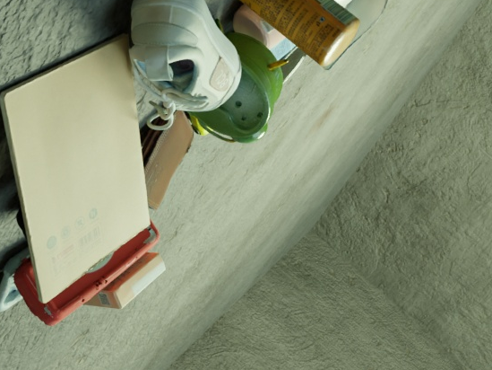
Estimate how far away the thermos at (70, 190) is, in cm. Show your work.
Opposite edges: (16, 187), (147, 187)
True size parallel to the image plane ≈ 13.1 cm
Size in pixels = 147 - 16 = 131 px
Focal length ≈ 820 px
Depth = focal length · true size / size in pixels = 820 · 13.1 / 131 = 82.0 cm
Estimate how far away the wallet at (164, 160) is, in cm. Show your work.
Opposite edges: (189, 121), (147, 202)
True size parallel to the image plane ≈ 11.1 cm
Size in pixels = √((189 - 147)² + (202 - 121)²) = 91 px
Depth = focal length · true size / size in pixels = 820 · 11.1 / 91 = 100.0 cm
